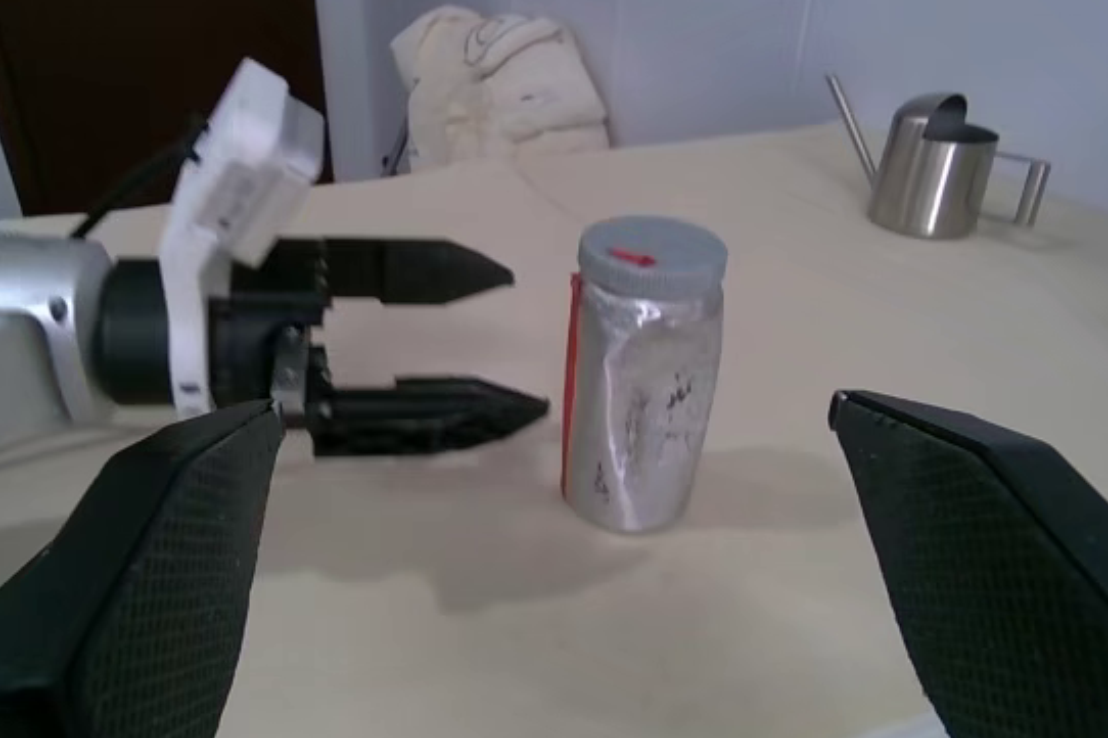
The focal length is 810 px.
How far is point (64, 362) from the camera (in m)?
0.235
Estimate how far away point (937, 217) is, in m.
0.563
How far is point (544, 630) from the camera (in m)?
0.265
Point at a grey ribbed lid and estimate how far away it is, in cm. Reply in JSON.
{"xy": [630, 256], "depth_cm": 25.6}
